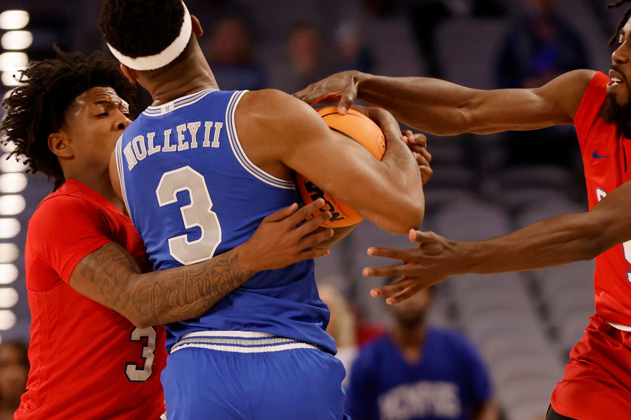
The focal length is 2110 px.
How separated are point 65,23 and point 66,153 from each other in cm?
1778

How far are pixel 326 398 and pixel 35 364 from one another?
53.8 inches

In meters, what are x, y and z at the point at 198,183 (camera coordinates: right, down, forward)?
(-0.36, -0.08, 6.45)

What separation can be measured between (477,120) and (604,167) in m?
0.80

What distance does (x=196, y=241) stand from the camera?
6527mm

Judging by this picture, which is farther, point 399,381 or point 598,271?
point 399,381

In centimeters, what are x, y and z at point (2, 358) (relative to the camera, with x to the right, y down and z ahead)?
(-195, 92, 1319)

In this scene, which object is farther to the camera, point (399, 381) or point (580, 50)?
point (580, 50)

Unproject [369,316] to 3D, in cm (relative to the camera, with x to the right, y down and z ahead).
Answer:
(48, 95, 1872)

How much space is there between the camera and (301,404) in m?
6.27

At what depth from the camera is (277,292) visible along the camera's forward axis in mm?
6531

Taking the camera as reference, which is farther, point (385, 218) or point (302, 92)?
point (302, 92)

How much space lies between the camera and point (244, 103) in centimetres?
642

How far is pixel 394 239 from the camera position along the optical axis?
18.9 metres

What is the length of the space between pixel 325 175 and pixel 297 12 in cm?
1938

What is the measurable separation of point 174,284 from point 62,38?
59.9ft

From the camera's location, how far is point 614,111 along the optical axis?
25.0ft

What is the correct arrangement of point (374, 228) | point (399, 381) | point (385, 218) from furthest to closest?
point (374, 228) > point (399, 381) > point (385, 218)

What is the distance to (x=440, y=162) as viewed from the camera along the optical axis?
73.1 ft

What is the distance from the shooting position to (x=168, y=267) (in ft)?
21.9

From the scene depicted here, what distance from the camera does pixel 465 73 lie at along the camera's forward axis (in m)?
23.8

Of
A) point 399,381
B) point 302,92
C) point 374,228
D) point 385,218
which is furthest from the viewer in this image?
point 374,228

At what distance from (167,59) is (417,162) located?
1162 millimetres
